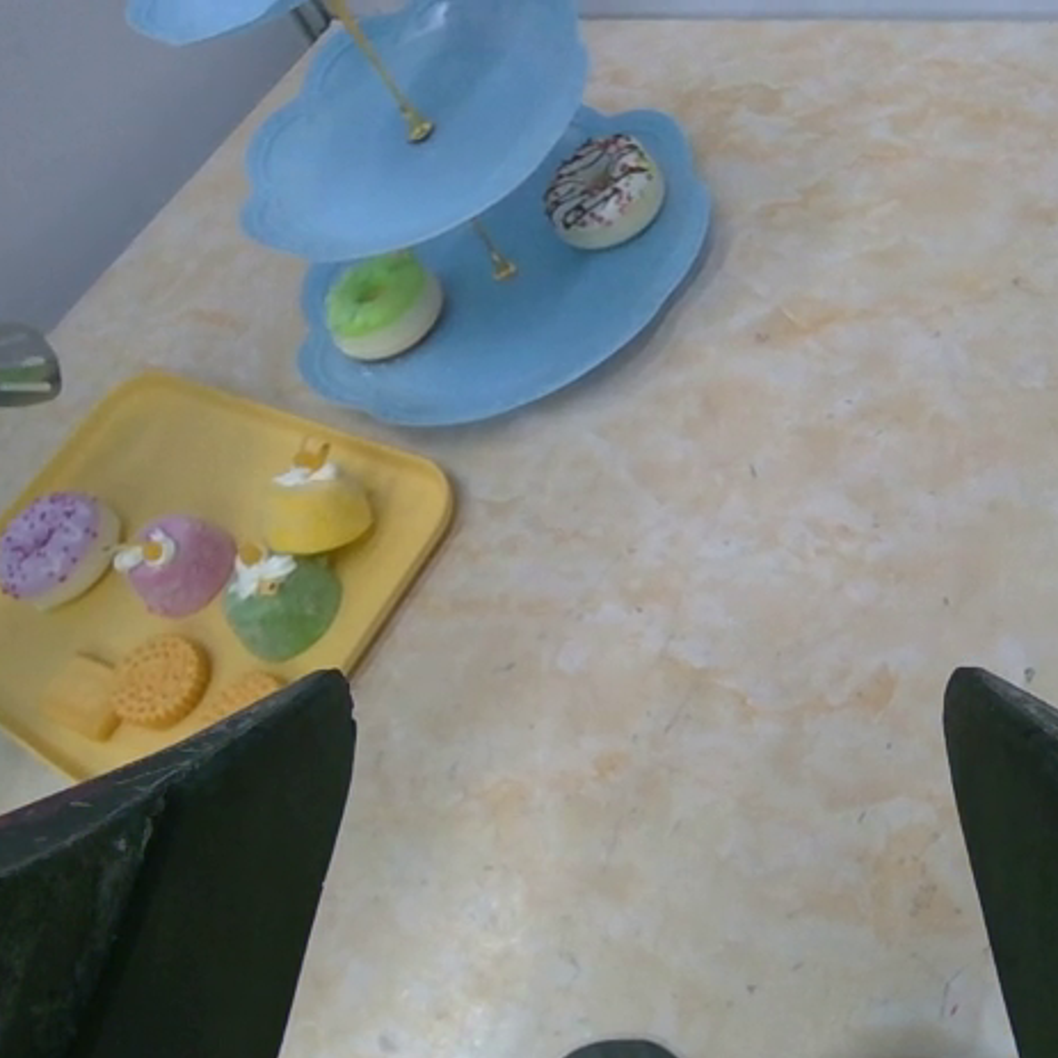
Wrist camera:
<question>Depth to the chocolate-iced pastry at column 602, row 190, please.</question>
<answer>0.545 metres</answer>
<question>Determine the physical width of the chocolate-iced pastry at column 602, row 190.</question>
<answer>0.067 metres</answer>
